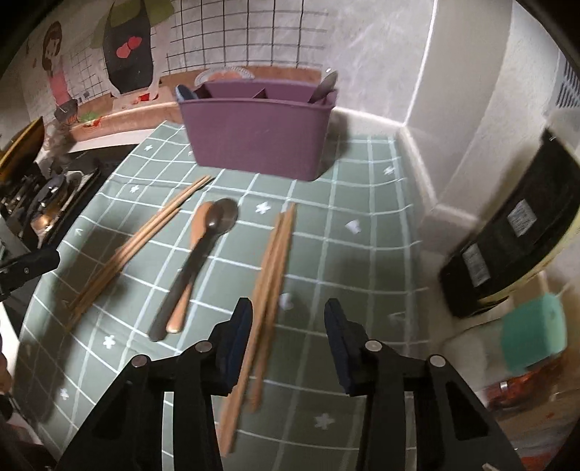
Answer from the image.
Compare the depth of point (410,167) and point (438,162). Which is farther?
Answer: point (410,167)
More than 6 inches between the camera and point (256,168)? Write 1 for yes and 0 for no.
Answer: 1
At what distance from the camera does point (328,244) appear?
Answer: around 8.6 inches
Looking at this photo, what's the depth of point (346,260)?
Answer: around 8.3 inches
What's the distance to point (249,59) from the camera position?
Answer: around 10.2 inches
